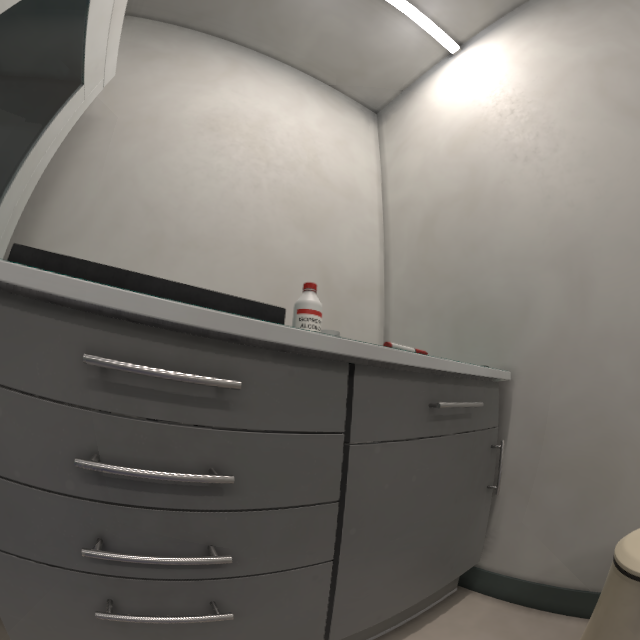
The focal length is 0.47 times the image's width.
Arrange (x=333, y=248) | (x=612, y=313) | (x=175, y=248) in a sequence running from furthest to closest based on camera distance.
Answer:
(x=333, y=248)
(x=175, y=248)
(x=612, y=313)

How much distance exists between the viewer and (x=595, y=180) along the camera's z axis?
600 mm

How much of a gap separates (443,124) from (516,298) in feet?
3.41

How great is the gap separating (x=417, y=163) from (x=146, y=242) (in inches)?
53.30

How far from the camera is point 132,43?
90.2 centimetres

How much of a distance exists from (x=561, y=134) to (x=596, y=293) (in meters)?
0.62

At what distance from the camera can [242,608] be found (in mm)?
309

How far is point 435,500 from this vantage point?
572 millimetres

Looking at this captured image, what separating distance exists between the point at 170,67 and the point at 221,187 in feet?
2.84

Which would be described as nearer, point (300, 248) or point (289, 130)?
point (300, 248)

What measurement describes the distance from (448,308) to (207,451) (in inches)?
39.97

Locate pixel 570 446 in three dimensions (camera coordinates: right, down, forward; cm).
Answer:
(71.1, 35.9, 58.4)

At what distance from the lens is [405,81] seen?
1.52 metres

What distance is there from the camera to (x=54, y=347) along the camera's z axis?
27.2 cm

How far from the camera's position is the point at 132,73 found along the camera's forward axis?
90.4cm

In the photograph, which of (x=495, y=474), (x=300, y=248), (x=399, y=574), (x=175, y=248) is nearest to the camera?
(x=399, y=574)

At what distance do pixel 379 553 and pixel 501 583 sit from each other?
0.62 m

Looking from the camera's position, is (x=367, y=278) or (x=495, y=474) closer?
(x=495, y=474)

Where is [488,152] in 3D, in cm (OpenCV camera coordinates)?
(72.3, -71.9, 100.1)

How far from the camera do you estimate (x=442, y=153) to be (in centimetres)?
124.1

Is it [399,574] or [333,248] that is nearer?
[399,574]

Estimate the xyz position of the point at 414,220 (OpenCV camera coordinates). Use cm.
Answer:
(46.0, -48.5, 135.3)

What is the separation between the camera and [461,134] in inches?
44.88
